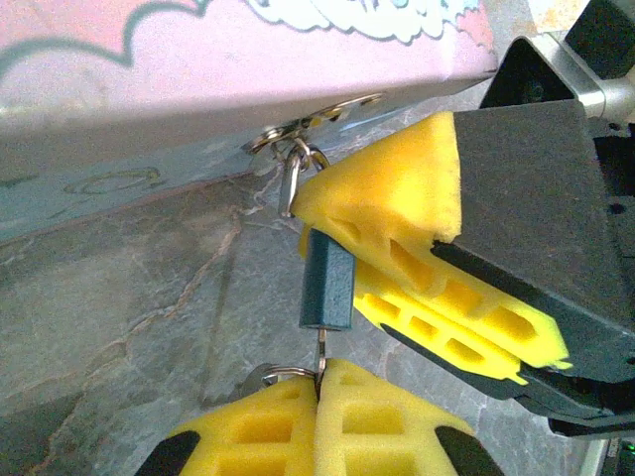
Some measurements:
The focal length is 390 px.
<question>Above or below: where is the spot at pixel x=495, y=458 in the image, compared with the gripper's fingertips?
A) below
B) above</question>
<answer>A</answer>
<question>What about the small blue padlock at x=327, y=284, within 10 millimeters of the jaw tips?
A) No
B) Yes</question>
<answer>A</answer>
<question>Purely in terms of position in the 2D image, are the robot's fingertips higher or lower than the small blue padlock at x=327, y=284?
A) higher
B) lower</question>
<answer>B</answer>
